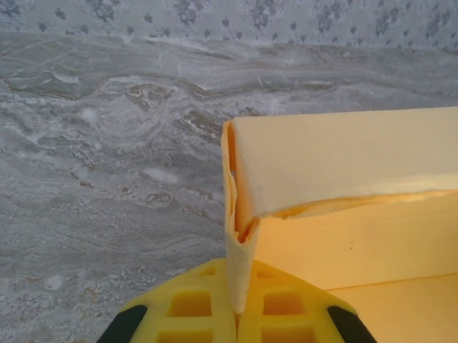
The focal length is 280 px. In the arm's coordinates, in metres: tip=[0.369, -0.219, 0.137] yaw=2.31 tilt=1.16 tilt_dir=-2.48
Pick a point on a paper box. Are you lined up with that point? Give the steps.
Paper box: pixel (343, 171)
Going straight down, the gripper lands at: (236, 277)
Error right in the picture ~ 0.015 m
Error up in the picture ~ 0.006 m
Picture right, in the arm's axes = (cos(yaw), sin(yaw)) = (cos(2.31), sin(2.31)) = (-0.674, 0.739)
Picture up, in the arm's axes = (-sin(yaw), cos(yaw)) = (-0.739, -0.674)
Move = error right * picture right + error up * picture up = 0.015 * (-0.674, 0.739) + 0.006 * (-0.739, -0.674) = (-0.015, 0.007) m
Target = tip + move = (0.369, -0.219) + (-0.015, 0.007) = (0.354, -0.212) m
Distance to move = sqrt((-0.015)**2 + 0.007**2) = 0.017 m
Lined up (within 0.02 m)? 0.017 < 0.02, so yes
